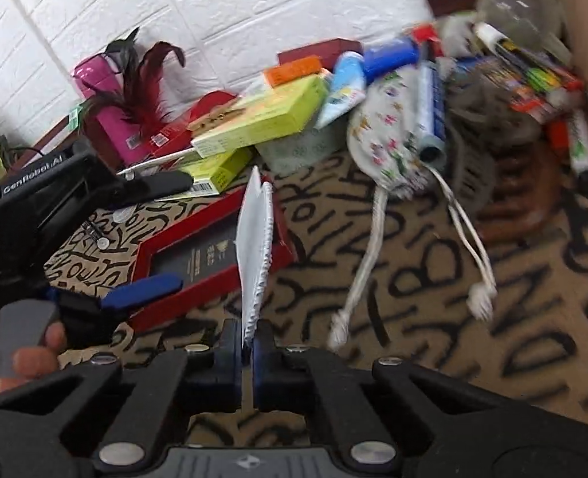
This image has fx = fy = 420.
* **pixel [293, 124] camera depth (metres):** 0.338
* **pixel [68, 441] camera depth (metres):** 0.058
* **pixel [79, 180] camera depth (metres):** 0.184
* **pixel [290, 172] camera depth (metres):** 0.400
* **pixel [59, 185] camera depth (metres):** 0.179
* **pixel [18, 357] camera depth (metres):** 0.177
